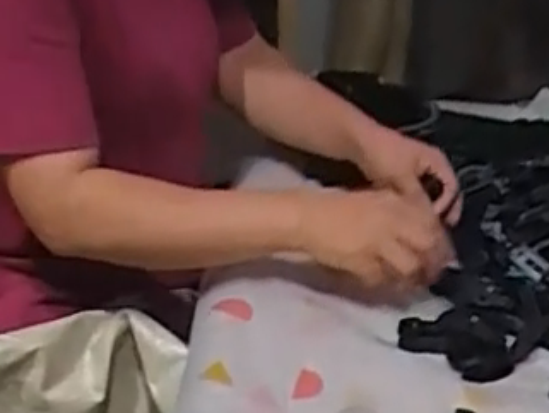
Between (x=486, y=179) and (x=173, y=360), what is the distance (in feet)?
1.219

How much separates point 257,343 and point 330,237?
10.5 centimetres

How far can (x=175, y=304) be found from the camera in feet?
3.062

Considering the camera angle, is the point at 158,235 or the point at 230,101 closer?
the point at 158,235

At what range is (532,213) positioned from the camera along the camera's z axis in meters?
0.838

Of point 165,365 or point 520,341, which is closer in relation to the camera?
point 520,341

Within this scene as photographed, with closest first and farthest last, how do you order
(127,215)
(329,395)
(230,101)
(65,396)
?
(329,395) → (127,215) → (65,396) → (230,101)

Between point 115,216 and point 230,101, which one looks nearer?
point 115,216

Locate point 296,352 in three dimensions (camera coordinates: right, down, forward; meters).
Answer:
(0.017, 0.110, 0.714)

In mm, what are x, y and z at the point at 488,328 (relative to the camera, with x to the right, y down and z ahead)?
(169, 96, 747)

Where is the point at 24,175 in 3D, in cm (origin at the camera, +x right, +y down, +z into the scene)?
(-19.4, -2.4, 74.4)

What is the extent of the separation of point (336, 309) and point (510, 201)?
211mm

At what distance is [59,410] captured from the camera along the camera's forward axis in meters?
0.828

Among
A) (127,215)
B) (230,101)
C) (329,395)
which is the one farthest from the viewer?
(230,101)

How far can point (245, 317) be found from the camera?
0.745 meters

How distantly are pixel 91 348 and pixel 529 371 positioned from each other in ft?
1.229

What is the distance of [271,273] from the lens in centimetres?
78.5

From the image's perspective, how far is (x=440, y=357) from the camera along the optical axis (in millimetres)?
724

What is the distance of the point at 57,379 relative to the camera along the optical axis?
0.839m

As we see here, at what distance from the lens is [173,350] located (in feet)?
2.699

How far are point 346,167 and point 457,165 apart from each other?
0.378ft

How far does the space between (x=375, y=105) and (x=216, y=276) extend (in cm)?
48.6

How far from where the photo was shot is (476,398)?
68.2cm
